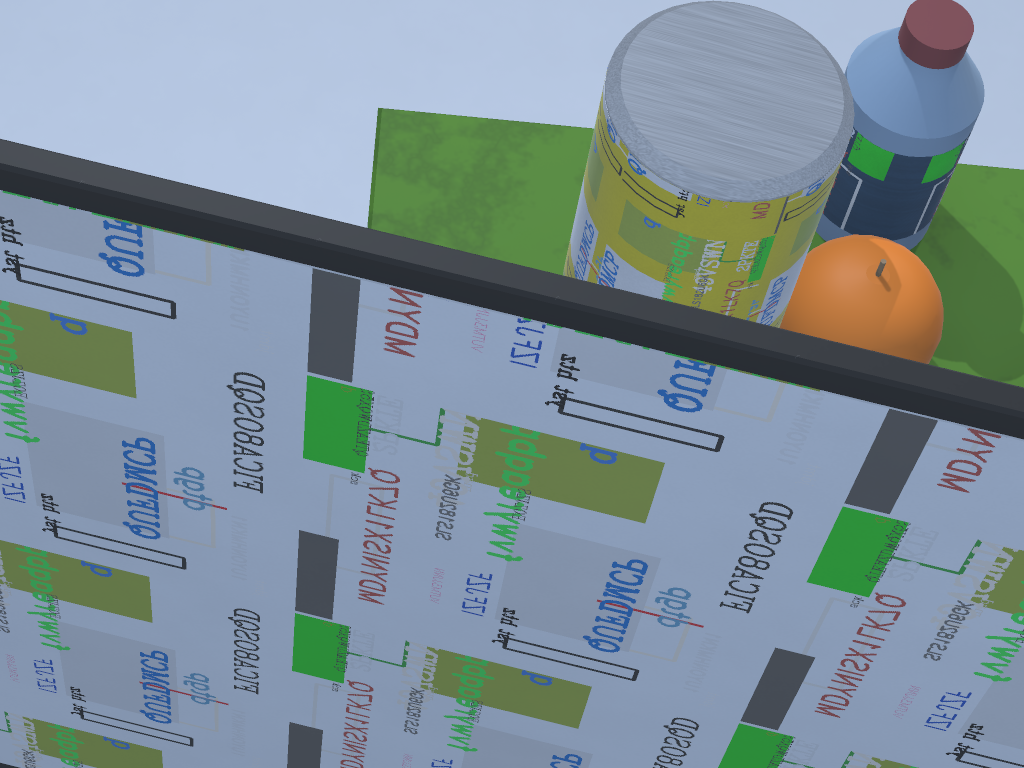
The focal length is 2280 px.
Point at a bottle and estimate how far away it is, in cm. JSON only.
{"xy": [905, 125], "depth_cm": 99.8}
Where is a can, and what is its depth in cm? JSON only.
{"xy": [711, 160], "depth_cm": 65.1}
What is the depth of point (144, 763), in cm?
78.5
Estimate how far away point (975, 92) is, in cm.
100.7
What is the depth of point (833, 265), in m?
0.996
